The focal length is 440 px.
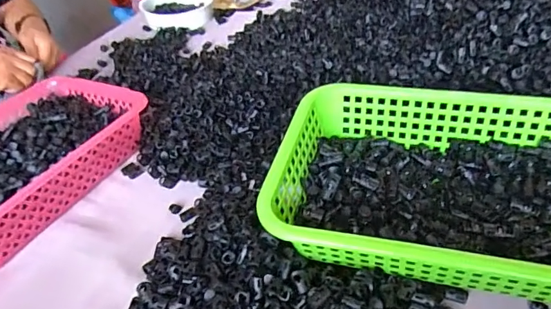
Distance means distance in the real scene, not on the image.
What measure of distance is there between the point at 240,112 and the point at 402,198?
0.283 metres

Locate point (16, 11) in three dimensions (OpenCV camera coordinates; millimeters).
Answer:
(-575, -318, 1013)

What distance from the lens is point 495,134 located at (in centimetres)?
46.8

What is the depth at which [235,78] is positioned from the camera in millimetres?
681

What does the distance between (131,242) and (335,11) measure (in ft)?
1.562

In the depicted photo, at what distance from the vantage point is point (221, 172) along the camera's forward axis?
572mm

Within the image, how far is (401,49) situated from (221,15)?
0.562 meters

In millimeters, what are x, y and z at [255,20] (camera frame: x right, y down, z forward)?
(-44, -294, 986)

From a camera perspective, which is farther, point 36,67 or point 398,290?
point 36,67

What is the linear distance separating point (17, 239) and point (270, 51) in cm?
44.0

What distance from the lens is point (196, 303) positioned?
40.0 cm

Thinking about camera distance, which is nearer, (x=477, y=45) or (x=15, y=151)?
(x=477, y=45)

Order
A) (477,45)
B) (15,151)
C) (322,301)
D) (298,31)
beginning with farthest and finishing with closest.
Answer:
(298,31)
(15,151)
(477,45)
(322,301)

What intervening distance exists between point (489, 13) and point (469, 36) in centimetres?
4.6

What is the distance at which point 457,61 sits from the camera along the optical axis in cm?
53.8

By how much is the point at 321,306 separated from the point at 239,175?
9.73 inches

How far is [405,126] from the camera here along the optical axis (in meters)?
0.500

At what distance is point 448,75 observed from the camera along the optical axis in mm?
539

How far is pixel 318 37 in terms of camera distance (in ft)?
2.255

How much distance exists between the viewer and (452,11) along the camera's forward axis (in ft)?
1.926

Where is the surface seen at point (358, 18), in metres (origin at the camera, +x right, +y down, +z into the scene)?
(0.128, -0.207, 0.678)

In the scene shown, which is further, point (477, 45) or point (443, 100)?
point (477, 45)

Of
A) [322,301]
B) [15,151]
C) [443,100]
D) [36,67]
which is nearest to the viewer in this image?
[322,301]
